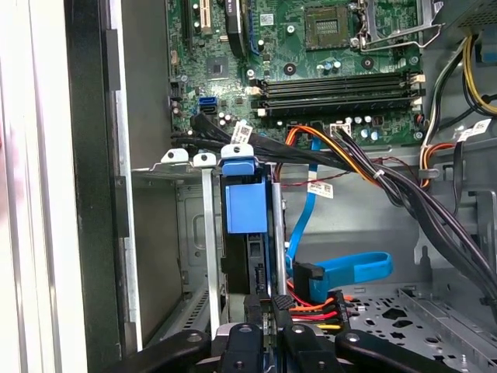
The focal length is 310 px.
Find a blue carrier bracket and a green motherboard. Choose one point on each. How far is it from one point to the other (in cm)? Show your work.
Blue carrier bracket: pixel (314, 280), depth ≈ 18.3 cm
Green motherboard: pixel (297, 42), depth ≈ 30.2 cm
Difference in the image plane ≈ 20.0 cm
Depth difference = 30.2 - 18.3 = 11.9 cm
Distance = sqrt(difference in the image plane^2 + depth difference^2) = sqrt(20.0^2 + 11.9^2) = 23.3 cm
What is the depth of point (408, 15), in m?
0.29
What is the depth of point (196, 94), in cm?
30.8
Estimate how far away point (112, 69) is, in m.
0.16
